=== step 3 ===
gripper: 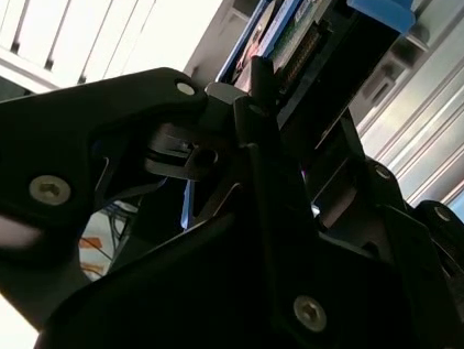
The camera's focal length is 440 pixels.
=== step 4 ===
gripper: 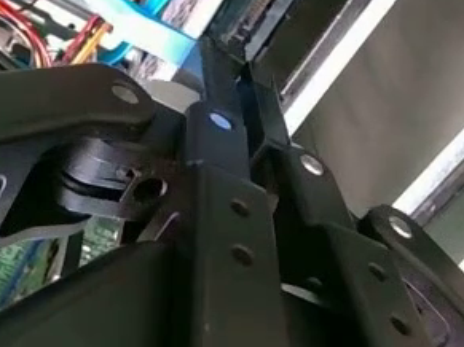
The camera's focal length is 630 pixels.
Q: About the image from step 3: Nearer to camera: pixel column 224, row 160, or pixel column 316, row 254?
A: That would be pixel column 316, row 254.
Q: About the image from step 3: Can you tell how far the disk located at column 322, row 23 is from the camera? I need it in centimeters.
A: 12.8 centimetres from the camera.
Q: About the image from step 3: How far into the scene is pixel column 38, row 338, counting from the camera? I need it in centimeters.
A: Close to 6.1 centimetres.
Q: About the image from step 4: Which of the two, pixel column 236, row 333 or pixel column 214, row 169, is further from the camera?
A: Pixel column 214, row 169, it's more distant.
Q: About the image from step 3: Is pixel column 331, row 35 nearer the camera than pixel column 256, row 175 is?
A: No
